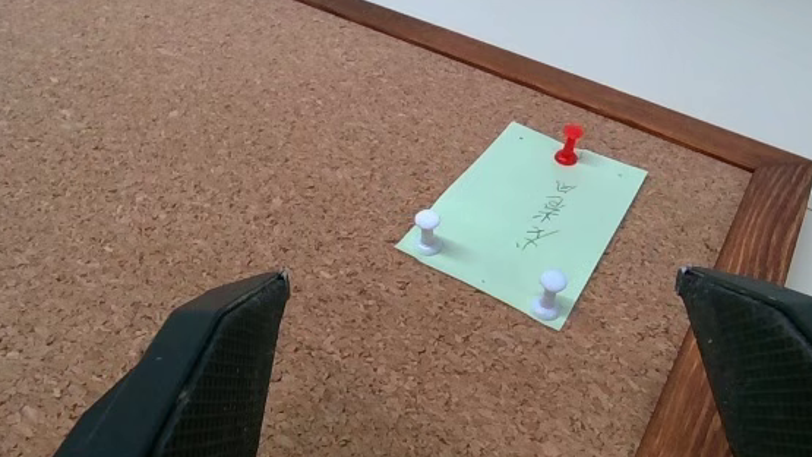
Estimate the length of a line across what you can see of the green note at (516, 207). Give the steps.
True size ≈ 5.0 cm
Endpoints: (458, 179), (603, 251)
Size in the image = √((603 − 458)² + (251 − 179)²) = 162 px
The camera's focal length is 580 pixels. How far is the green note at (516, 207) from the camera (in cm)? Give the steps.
Distance = focal length × true size / size in the image = 580 × 5.0 / 162 = 17.9 cm
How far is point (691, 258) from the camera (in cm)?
16.6
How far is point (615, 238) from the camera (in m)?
0.170
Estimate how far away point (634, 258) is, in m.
0.165
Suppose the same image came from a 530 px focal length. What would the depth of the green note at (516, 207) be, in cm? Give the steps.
Distance = focal length × true size / size in the image = 530 × 5.0 / 162 = 16.4 cm
